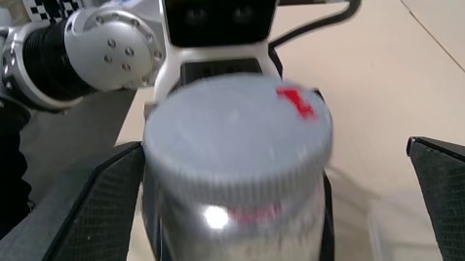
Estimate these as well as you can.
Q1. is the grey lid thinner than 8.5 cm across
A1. yes

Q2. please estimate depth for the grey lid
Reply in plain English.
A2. Roughly 8.8 cm from the viewpoint.

